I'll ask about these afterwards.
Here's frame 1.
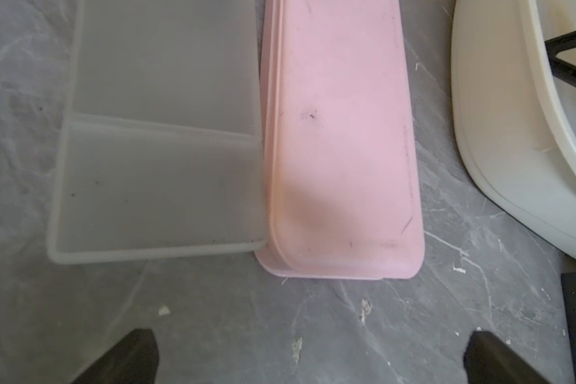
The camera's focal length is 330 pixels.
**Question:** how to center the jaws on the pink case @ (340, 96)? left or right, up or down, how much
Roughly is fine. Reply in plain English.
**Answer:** The alignment correction needed for the pink case @ (340, 96) in the gripper's own frame is 18 millimetres right and 41 millimetres up.

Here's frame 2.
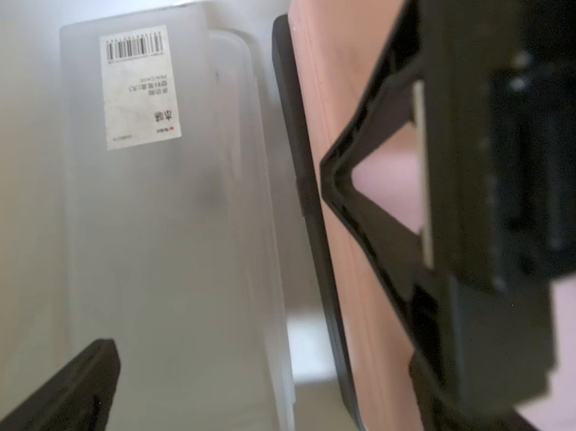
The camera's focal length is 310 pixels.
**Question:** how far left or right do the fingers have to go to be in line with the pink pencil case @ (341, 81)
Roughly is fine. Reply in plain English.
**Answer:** The TCP must translate sideways to align with the pink pencil case @ (341, 81), by 34 millimetres right.

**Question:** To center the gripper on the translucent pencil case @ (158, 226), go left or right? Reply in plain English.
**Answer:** Aligning the TCP with the translucent pencil case @ (158, 226) requires a shift to the left.

